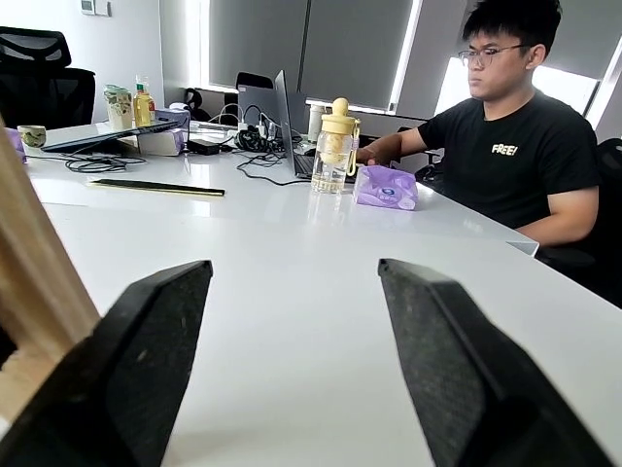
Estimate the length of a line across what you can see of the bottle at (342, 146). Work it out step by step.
True size ≈ 8.4 cm
Opposite edges: (318, 143), (356, 149)
Apparent size = √((356 - 318)² + (149 - 143)²) = 38 px
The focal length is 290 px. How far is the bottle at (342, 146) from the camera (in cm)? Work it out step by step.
Depth = focal length · true size / apparent size = 290 · 8.4 / 38 = 64.1 cm
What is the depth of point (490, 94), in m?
0.80
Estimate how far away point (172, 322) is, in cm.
7.4
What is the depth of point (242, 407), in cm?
17.0
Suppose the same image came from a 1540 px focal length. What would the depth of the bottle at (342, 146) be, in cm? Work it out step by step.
Depth = focal length · true size / apparent size = 1540 · 8.4 / 38 = 340.4 cm
